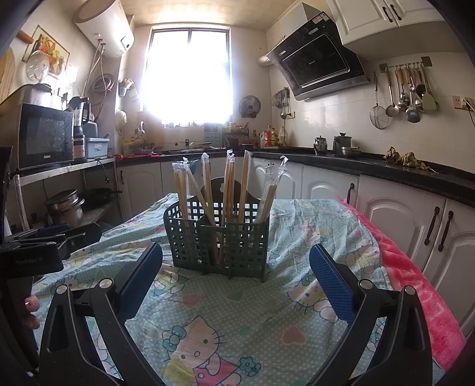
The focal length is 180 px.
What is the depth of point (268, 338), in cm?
17.0
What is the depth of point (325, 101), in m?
1.320
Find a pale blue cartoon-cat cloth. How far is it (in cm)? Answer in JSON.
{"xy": [208, 330], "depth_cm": 18.5}
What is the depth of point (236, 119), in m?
2.125
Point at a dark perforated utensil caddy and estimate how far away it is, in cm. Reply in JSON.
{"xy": [190, 237], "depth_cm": 29.5}
